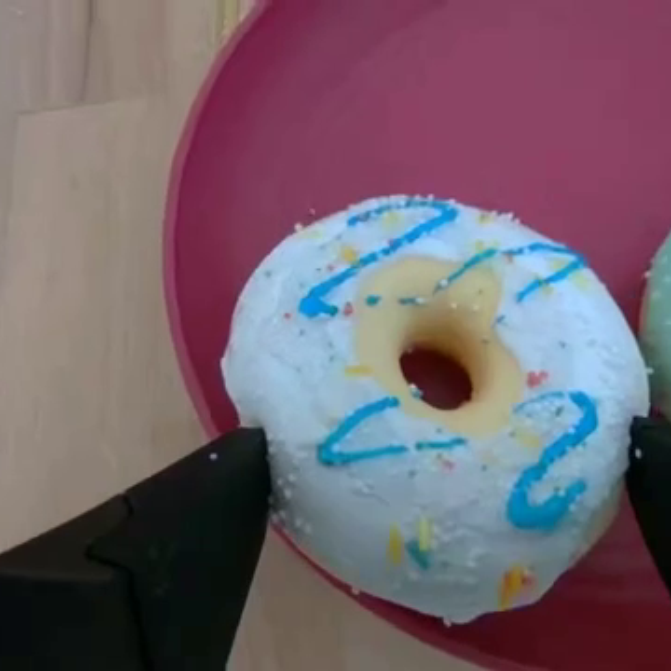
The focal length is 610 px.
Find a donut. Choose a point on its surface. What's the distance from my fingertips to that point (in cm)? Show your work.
Where the fingertips would meet: at (450, 441), depth ≈ 10.9 cm
Donut: at (446, 500), depth ≈ 8.8 cm
Ahead = object depth − fingertip depth = 8.8 − 10.9 = -2.1 cm
Right of the fingertips ≈ -0.3 cm
Down from the fingertips ≈ 0.5 cm
Distance = √(ahead² + right² + down²) = √((-2.1)² + (-0.3)² + 0.5²) = 2.2 cm
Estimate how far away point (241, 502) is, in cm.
8.7
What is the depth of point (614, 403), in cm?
9.7
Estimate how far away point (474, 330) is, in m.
0.104
